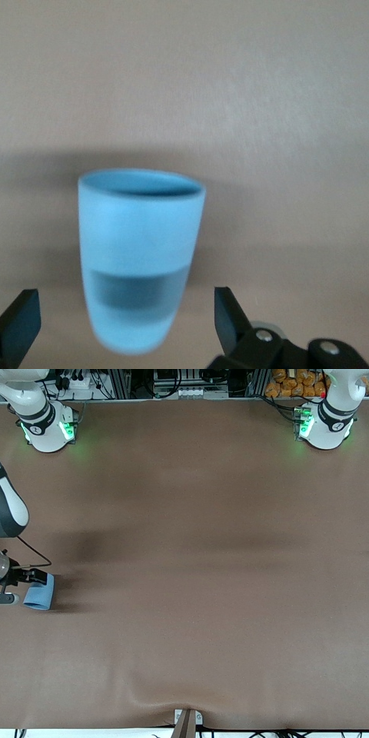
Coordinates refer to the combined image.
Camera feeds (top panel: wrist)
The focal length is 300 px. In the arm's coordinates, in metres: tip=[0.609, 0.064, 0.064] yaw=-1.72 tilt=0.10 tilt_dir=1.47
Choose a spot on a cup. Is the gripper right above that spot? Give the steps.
Cup: pixel (141, 230)
Spot straight below the gripper: (128, 290)
Error right in the image ≈ 0.009 m
Error up in the image ≈ 0.036 m
Image right, in the arm's axes = (cos(yaw), sin(yaw)) = (cos(-1.72), sin(-1.72)) = (-0.149, -0.989)
Image up, in the arm's axes = (-sin(yaw), cos(yaw)) = (0.989, -0.149)
Move = error right × image right + error up × image up = 0.009 × (-0.149, -0.989) + 0.036 × (0.989, -0.149) = (0.034, -0.014) m
Goal = tip + move = (0.609, 0.064) + (0.034, -0.014) = (0.643, 0.050) m
Length of the move = √(0.034² + (-0.014)²) = 0.037 m
Lined up (within 0.02 m)? 0.037 ≥ 0.02, so no
